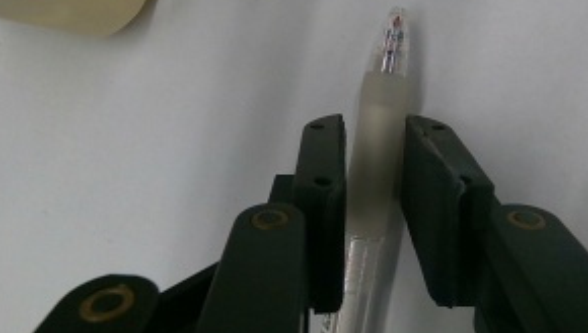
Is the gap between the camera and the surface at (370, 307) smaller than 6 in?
Yep.
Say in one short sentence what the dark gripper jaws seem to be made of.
The jaws seem to be made of dark plastic.
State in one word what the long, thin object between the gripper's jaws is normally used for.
Writing
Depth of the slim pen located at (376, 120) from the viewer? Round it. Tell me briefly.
It's roughly 4 in from the lens.
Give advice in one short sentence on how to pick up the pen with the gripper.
Close the jaws gently on both sides of its frosted grip, then lift it straight up.
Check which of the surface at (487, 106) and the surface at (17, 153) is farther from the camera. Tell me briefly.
That would be the surface at (17, 153).
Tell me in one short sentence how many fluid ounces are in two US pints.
Two US pints contain 32 US fluid ounces.
